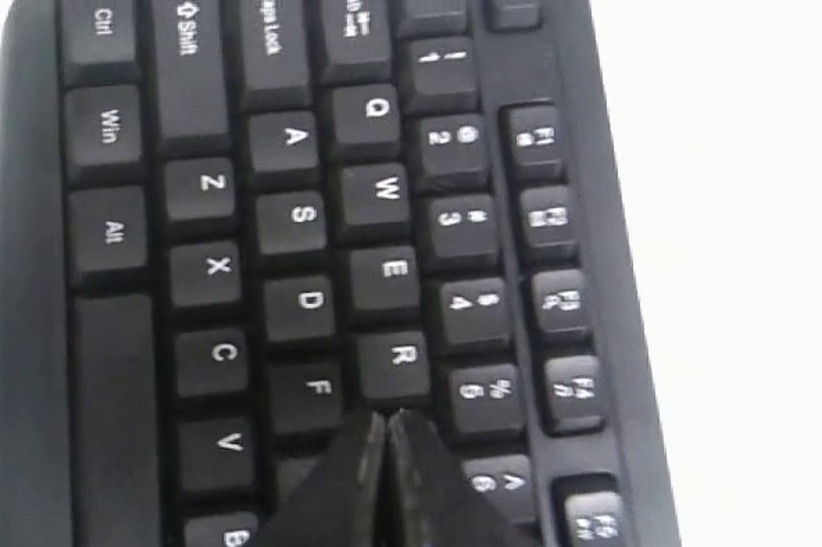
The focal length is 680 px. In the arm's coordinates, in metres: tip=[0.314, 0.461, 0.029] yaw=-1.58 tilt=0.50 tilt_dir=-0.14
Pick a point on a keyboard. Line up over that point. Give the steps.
Keyboard: at (302, 297)
Going straight down, the gripper lands at: (374, 482)
Gap right in the picture ≈ -0.016 m
Gap up in the picture ≈ 0.039 m
Picture right, in the arm's axes = (cos(yaw), sin(yaw)) = (cos(-1.58), sin(-1.58)) = (-0.009, -1.000)
Picture up, in the arm's axes = (-sin(yaw), cos(yaw)) = (1.000, -0.009)
Move = gap right × picture right + gap up × picture up = -0.016 × (-0.009, -1.000) + 0.039 × (1.000, -0.009) = (0.039, 0.016) m
New position = tip + move = (0.314, 0.461) + (0.039, 0.016) = (0.353, 0.477) m
Length of the move = √(0.039² + 0.016²) = 0.042 m
Lined up already (within 0.02 m)? 0.042 ≥ 0.02, so no
